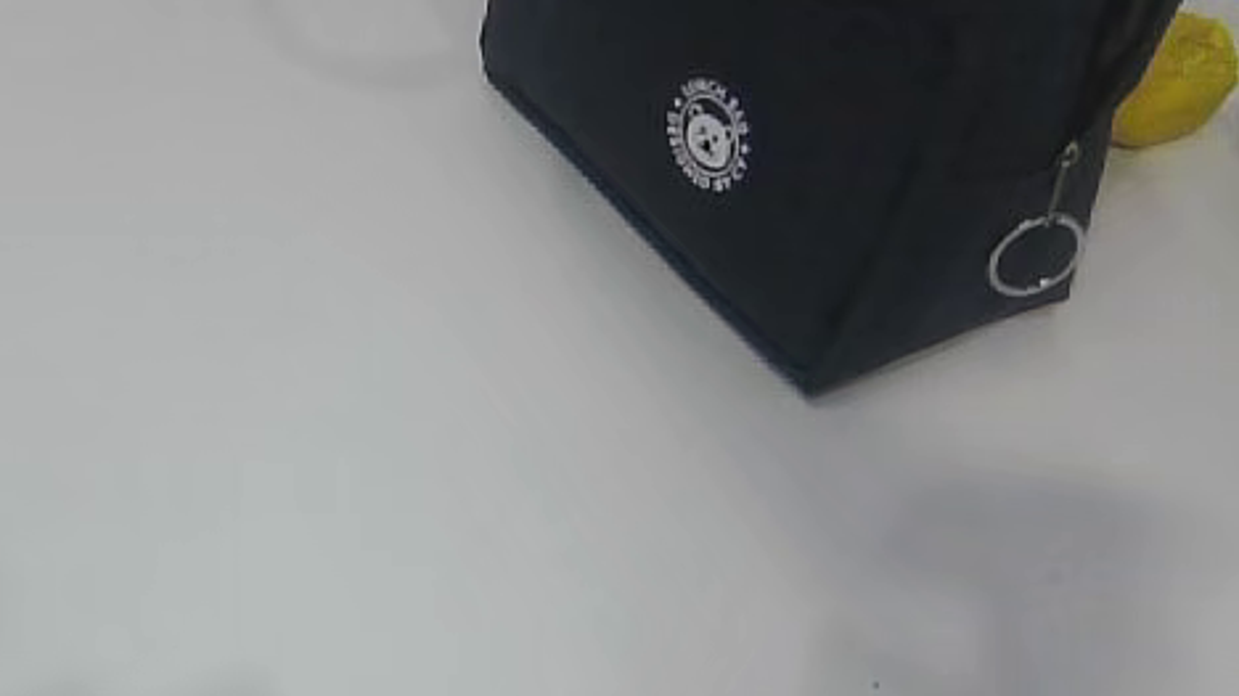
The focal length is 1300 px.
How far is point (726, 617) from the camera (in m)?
0.362
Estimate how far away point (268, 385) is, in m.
0.403
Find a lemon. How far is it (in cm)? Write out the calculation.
Pixel: (1179, 80)
Opposite edges: (1146, 147), (1225, 21)
Apparent size = sqrt((1225 - 1146)^2 + (147 - 21)^2) = 149 px
Physical size: about 5.4 cm
Depth = focal length * physical size / apparent size = 1300 * 5.4 / 149 = 47.1 cm
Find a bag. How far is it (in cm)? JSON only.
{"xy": [843, 141], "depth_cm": 35.8}
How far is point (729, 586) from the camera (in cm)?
36.8
